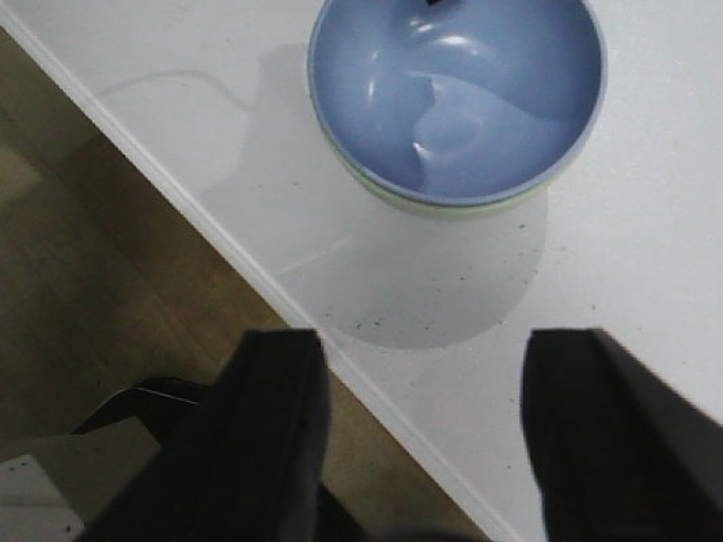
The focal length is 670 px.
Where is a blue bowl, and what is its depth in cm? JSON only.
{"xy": [457, 101], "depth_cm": 35.8}
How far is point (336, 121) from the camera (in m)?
0.31
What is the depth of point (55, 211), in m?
1.22
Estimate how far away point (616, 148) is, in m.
0.37
